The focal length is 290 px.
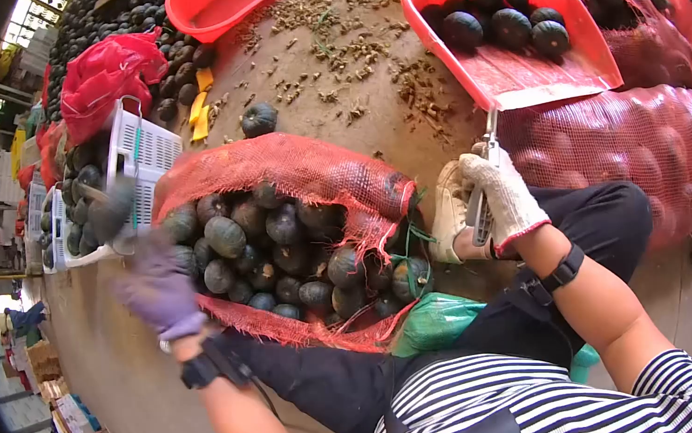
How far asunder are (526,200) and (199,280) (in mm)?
722

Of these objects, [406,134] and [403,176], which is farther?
[406,134]

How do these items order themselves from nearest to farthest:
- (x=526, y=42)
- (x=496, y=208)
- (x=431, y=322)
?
1. (x=496, y=208)
2. (x=431, y=322)
3. (x=526, y=42)

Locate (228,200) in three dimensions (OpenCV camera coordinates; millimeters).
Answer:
(-315, -42, 717)

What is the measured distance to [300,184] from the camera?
58.3 cm

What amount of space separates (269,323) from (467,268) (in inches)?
19.82

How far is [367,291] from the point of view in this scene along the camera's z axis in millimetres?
649

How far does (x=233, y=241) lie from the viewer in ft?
1.99

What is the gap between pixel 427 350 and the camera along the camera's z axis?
423 mm

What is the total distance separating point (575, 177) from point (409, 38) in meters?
0.58

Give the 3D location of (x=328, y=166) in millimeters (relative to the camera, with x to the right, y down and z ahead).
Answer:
(-36, -99, 567)

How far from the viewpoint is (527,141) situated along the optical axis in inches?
17.43

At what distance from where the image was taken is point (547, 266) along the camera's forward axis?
27.0 centimetres

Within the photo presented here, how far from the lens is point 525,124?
44.1 centimetres

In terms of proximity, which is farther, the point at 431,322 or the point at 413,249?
the point at 413,249

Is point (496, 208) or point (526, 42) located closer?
point (496, 208)

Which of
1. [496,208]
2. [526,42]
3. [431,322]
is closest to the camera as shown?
[496,208]

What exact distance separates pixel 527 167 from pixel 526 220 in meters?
0.24

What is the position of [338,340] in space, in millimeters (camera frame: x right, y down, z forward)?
(-23, 264, 578)

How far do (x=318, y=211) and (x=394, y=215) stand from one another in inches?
6.35

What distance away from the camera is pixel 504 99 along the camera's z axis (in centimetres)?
42.8

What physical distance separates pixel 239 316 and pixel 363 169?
48.7 centimetres

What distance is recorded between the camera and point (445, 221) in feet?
1.90
